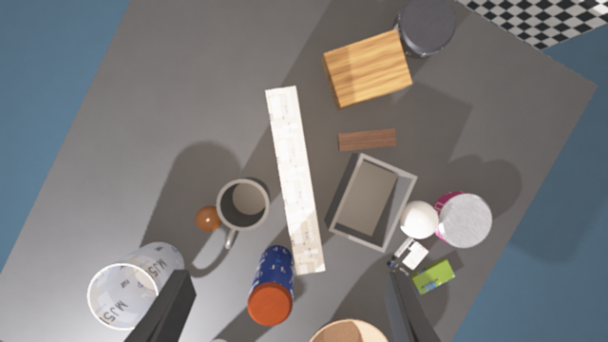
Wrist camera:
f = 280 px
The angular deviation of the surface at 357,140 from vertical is 90 degrees.
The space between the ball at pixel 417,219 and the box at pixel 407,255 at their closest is 0.01 m.
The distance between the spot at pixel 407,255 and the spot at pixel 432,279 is 0.06 m.
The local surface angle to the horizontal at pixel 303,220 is 0 degrees.
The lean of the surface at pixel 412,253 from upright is 90 degrees.
